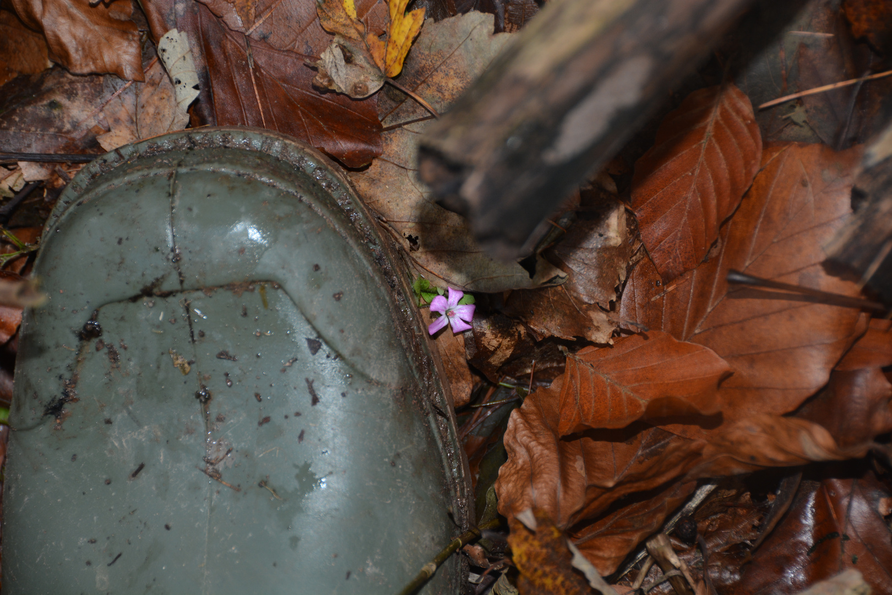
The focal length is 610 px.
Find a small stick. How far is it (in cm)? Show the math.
Location: (804, 290)
Endpoints: (729, 276), (884, 308)
Size in the image = √((884 − 729)² + (308 − 276)²) = 158 px
Real size ≈ 3.6 cm
Distance = focal length × real size / size in the image = 610 × 3.6 / 158 = 13.9 cm
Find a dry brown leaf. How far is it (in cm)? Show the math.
Location: (762, 318)
Endpoints: (724, 416), (821, 146)
Size in the image = √((821 − 724)² + (416 − 146)²) = 287 px
Real size ≈ 6.9 cm
Distance = focal length × real size / size in the image = 610 × 6.9 / 287 = 14.7 cm
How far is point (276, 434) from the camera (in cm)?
13.9
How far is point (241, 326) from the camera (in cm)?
14.1
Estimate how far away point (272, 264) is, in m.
0.14
